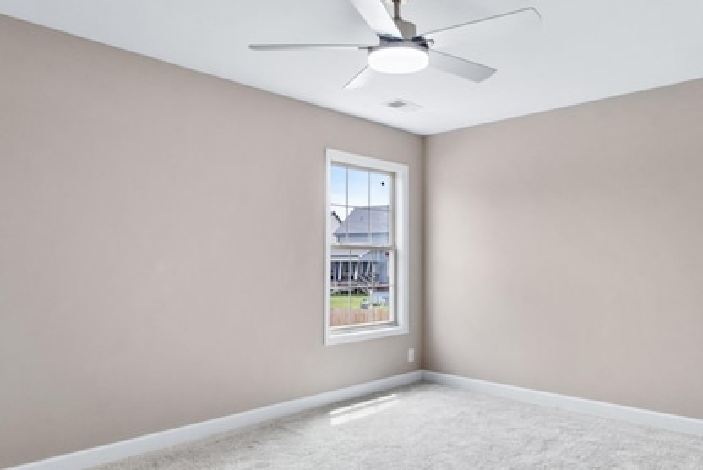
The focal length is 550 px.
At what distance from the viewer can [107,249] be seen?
11.7 ft

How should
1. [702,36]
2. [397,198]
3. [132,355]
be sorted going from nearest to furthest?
[702,36], [132,355], [397,198]

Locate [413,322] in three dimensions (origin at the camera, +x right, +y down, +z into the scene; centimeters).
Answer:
(64, 90, 553)

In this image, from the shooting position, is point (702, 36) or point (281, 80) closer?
point (702, 36)

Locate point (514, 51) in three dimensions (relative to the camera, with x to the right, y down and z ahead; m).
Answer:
(1.04, -1.15, 3.42)

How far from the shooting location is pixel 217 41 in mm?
3487

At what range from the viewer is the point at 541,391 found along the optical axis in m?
4.60

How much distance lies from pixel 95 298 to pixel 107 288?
92 millimetres

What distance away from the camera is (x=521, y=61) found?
3.58m

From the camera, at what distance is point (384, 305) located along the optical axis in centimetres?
547

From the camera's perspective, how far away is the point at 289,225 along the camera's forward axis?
4551 mm

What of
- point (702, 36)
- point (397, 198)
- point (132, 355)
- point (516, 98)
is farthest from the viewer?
point (397, 198)

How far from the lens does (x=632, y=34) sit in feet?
10.2

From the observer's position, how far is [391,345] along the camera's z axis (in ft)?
17.5

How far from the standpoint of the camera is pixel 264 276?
4.37 meters

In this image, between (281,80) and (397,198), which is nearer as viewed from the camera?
(281,80)

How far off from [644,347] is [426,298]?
87.0 inches

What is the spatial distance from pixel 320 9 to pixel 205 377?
259cm

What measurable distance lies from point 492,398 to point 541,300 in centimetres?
101

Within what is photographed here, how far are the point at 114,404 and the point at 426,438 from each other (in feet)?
6.76

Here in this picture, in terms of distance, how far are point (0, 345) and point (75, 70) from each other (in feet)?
5.37

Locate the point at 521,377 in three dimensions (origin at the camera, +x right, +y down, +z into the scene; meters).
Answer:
(1.54, 1.30, 4.76)

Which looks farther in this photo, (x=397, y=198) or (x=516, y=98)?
(x=397, y=198)
